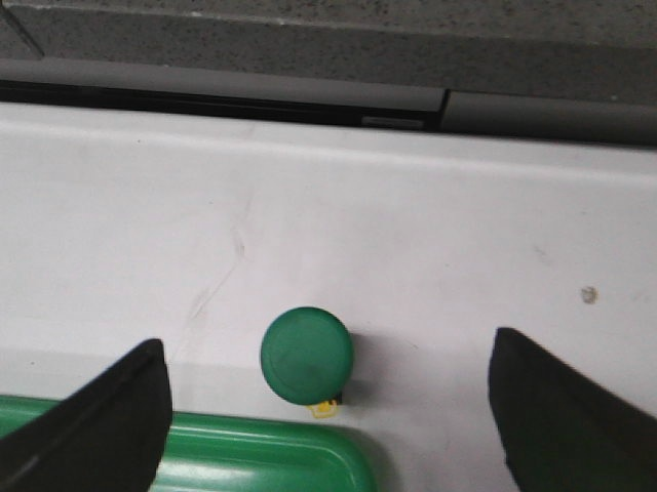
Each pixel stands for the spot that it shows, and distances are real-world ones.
Please compute the straight-line distance between pixel (221, 418) and pixel (373, 87).
About 0.196 m apart.
depth of pixel (482, 392)
It's 0.266 m away.
Camera distance of pixel (221, 418)?
It's roughly 0.241 m from the lens.
Does pixel (373, 33) appear deeper in the image than pixel (337, 140)? (yes/no)
No.
